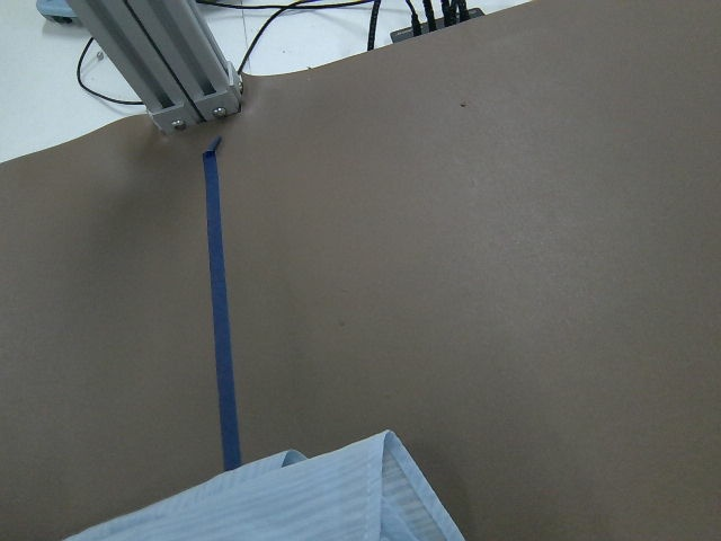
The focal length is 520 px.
The actual distance between the aluminium post at (159, 58) and the spot at pixel (693, 103) is close to 0.345 meters.
The actual distance between the spot at pixel (330, 282) and the spot at pixel (18, 180) is close to 0.282 meters.
The actual distance between the spot at pixel (391, 203) and the spot at pixel (424, 130) is close to 0.062 meters.
The actual distance between the spot at pixel (348, 317) and the spot at pixel (408, 80) is close to 0.187 meters.
In the depth comparison of the spot at pixel (18, 180) and the spot at pixel (348, 317), the closer one is the spot at pixel (348, 317).
The spot at pixel (408, 80) sits deeper in the scene than the spot at pixel (330, 282), by 0.061 meters.
From where the picture was taken, the aluminium post at (159, 58) is about 0.342 meters away.
